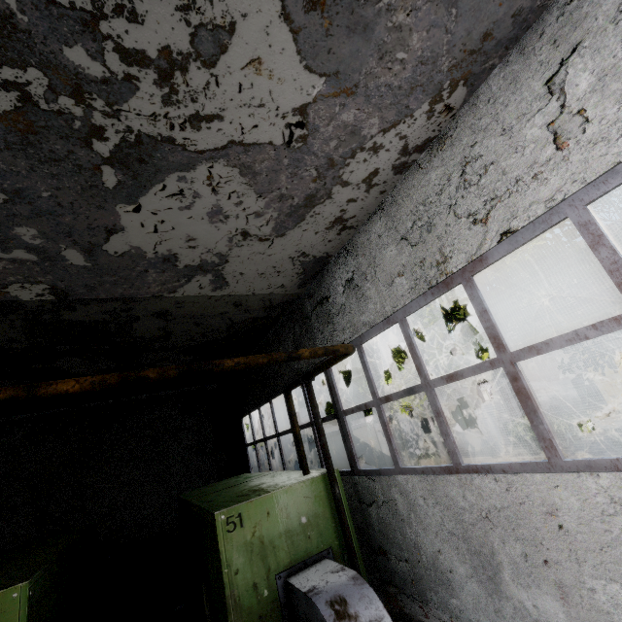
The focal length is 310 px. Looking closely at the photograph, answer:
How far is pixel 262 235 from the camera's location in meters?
5.35

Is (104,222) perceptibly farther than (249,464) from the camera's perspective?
No

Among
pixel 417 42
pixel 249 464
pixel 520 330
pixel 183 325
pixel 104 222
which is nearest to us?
pixel 417 42

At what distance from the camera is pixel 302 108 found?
3445 millimetres

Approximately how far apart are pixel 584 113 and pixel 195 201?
438cm

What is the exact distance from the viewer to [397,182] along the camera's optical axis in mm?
4977

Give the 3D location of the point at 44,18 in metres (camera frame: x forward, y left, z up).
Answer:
(2.30, 1.97, 2.16)

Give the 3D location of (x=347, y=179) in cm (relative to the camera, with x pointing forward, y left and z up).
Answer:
(463, -54, 196)

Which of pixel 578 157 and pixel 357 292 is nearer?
pixel 578 157

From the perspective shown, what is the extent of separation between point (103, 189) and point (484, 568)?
6.76 metres

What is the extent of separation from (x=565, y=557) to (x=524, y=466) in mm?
879

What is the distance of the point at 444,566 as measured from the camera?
15.0ft

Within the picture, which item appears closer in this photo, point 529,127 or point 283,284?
point 529,127

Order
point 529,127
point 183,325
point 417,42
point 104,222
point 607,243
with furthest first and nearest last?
point 183,325 > point 104,222 > point 529,127 > point 417,42 > point 607,243

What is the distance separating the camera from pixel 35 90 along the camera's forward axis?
2.68 metres

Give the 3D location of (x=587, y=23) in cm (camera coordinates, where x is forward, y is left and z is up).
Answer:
(288, -256, 266)

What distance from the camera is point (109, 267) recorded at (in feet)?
16.6

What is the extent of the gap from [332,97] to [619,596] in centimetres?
568

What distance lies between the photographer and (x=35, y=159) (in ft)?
10.5

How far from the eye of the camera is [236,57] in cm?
284

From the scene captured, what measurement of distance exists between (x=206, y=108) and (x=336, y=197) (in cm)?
232

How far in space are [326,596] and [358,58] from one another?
584cm

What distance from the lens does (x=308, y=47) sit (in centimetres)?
291
